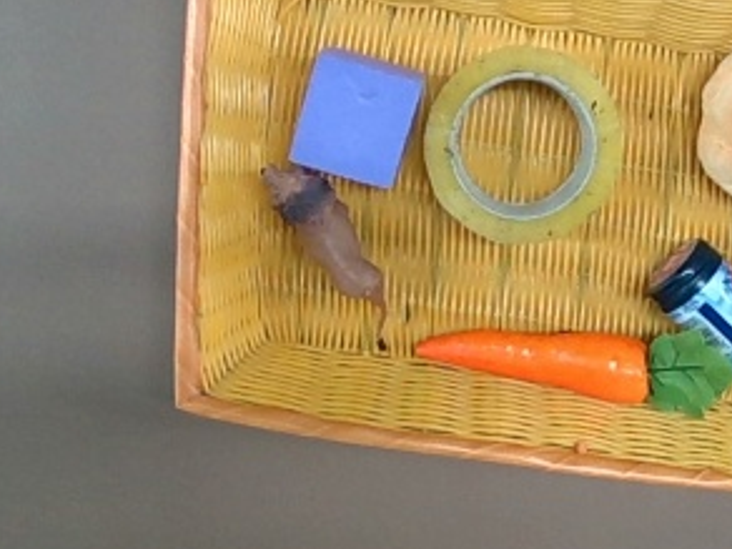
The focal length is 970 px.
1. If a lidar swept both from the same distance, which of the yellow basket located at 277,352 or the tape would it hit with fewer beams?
The tape.
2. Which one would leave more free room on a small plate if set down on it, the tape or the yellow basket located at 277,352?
The tape.
